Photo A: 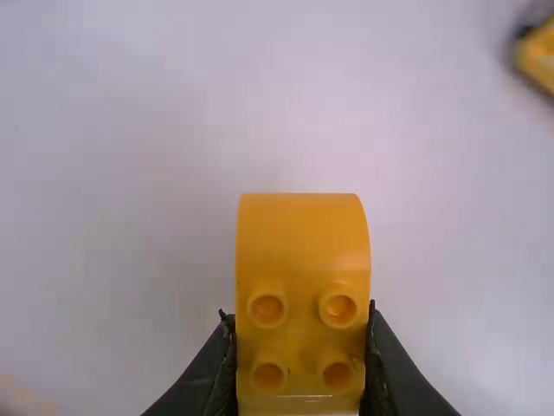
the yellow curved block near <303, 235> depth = 8.4 cm
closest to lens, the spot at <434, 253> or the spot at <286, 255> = the spot at <286, 255>
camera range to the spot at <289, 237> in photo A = 8.3 cm
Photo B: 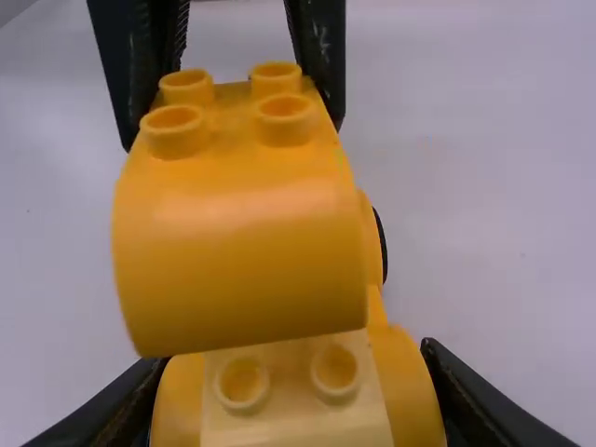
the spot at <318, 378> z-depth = 6.6 cm
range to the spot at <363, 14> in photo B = 30.1 cm
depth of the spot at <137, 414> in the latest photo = 7.0 cm
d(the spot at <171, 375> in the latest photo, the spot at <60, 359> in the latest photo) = 6.2 cm
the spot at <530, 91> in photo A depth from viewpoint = 17.4 cm
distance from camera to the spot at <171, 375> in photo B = 7.3 cm
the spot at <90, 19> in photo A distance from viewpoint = 15.9 cm
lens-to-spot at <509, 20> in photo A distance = 17.0 cm
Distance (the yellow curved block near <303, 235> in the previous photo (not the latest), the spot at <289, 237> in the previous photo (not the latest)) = 0.4 cm
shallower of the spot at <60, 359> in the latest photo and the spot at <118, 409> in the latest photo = the spot at <118, 409> in the latest photo
